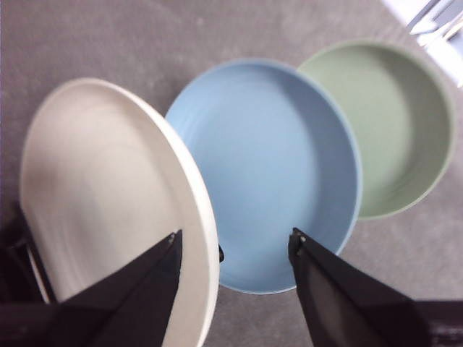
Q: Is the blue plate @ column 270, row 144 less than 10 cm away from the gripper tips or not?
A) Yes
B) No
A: B) No
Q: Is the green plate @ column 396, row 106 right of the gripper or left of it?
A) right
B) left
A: A) right
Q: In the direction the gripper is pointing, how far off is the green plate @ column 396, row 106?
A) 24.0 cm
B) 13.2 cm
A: A) 24.0 cm
